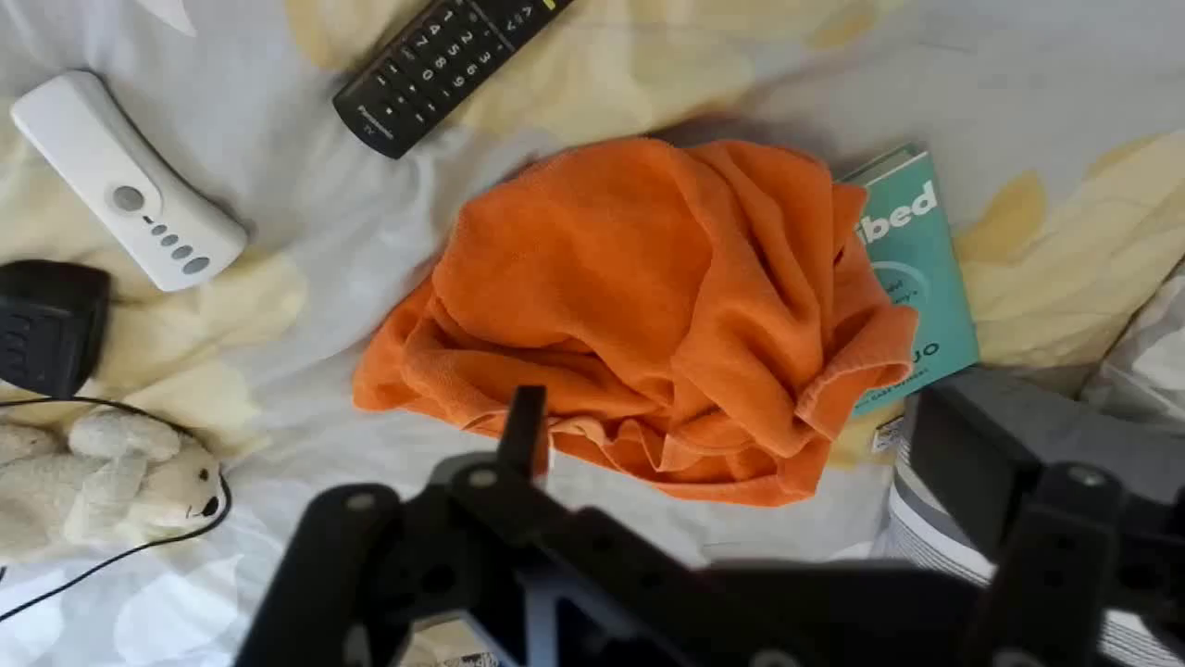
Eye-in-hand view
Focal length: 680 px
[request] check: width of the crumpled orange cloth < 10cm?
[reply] No
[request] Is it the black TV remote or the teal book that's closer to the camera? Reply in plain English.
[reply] Of the black TV remote and the teal book, the lower depth value goes to the black TV remote.
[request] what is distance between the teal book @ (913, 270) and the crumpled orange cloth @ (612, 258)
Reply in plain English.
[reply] The real-world distance between the teal book and the crumpled orange cloth is approximately 26.9cm.
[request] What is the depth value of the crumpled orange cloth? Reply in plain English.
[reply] The distance from the camera to the crumpled orange cloth is 42.2cm.
